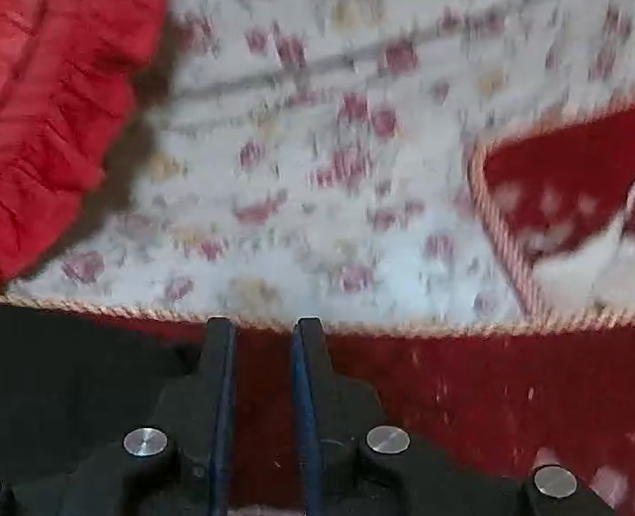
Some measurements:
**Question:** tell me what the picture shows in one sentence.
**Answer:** a black gripper is over a white floral fabric with dark red sections and twisted cord trim, with a bright red ruffled item in the top left corner.

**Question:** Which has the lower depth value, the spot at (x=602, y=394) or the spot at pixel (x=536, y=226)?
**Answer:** The spot at (x=602, y=394).

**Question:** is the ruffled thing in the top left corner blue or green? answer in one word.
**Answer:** red

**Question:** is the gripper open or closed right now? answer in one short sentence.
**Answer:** the gripper is partly open, with a gap between its jaws.

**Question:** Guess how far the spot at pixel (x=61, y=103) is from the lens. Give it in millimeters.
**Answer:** 253 mm.

